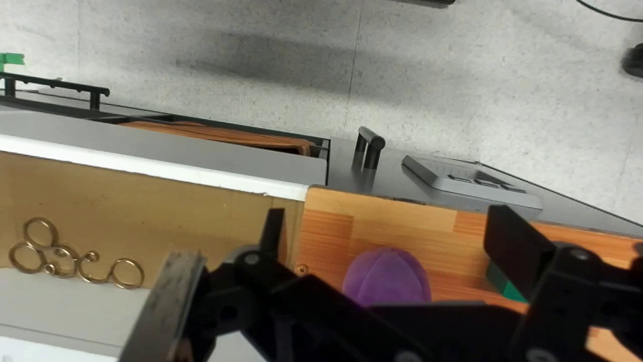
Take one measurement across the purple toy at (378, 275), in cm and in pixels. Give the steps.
Physical size ≈ 5.8 cm
Endpoints: (344, 278), (425, 273)
Size in pixels = √((425 - 344)² + (278 - 273)²) = 81 px
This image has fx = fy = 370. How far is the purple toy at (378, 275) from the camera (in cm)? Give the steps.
Distance from the camera = focal length · physical size / size in pixels = 370 · 5.8 / 81 = 26.5 cm
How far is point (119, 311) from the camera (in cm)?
36.5
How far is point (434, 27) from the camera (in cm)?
81.0
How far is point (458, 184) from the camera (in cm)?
41.1
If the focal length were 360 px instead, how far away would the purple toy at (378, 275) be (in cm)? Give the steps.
Distance from the camera = focal length · physical size / size in pixels = 360 · 5.8 / 81 = 25.8 cm
